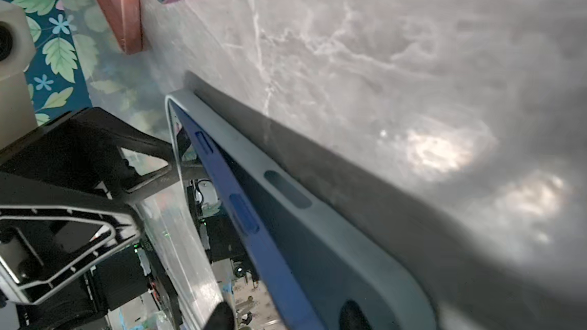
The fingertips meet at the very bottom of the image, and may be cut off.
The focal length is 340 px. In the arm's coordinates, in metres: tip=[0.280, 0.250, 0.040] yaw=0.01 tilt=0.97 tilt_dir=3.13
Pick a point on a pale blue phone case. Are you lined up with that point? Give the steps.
Pale blue phone case: at (396, 282)
Where the gripper would land if lowered straight down: (345, 272)
Error right in the picture ≈ 0.020 m
Error up in the picture ≈ 0.019 m, after correcting for the viewing angle (in raw pixels, the point is below the landing spot)
Picture right, in the arm's axes = (cos(yaw), sin(yaw)) = (cos(0.01), sin(0.01)) = (1.000, 0.010)
Picture up, in the arm's axes = (-sin(yaw), cos(yaw)) = (-0.010, 1.000)
Move = error right × picture right + error up × picture up = 0.020 × (1.000, 0.010) + 0.019 × (-0.010, 1.000) = (0.020, 0.019) m
Target = tip + move = (0.280, 0.250) + (0.020, 0.019) = (0.300, 0.269) m
Length of the move = √(0.020² + 0.019²) = 0.028 m
Lined up (within 0.02 m)? 0.028 ≥ 0.02, so no
